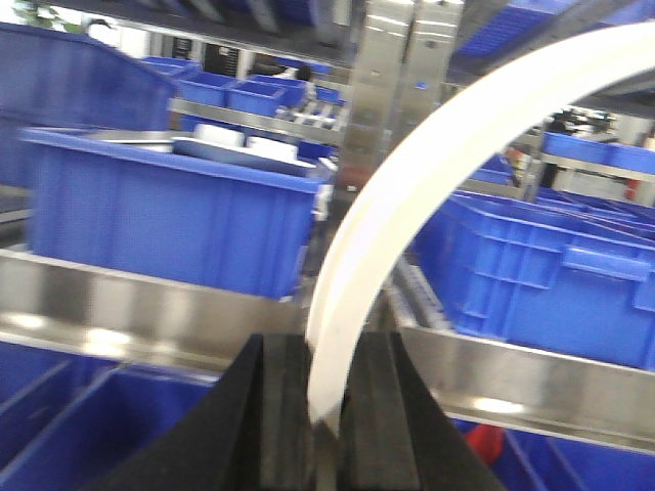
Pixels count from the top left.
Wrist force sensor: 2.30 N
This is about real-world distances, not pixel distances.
> Any idea how far the spot at 419,202 is from the spot at 485,308? A rough figure will do.
Close to 23 in.
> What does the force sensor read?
The wrist force sensor reads 2.30 N.
> Estimate how far from the lens the spot at 485,308 is. A rough figure will do.
I'd estimate 25 in.
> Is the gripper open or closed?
Closed around the pale object
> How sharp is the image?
The image is somewhat blurry, especially toward the left side, and the background is bright.
> Estimate depth: the spot at 473,161. A rough figure will do.
I'd say 3 in.
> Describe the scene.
A curved, pale tube-like object rises from dark gripper fingers at the bottom and sweeps toward the upper right. Behind it are metal shelves holding blue plastic bins, with more blue bins visible lower down. The background is bright and pale.
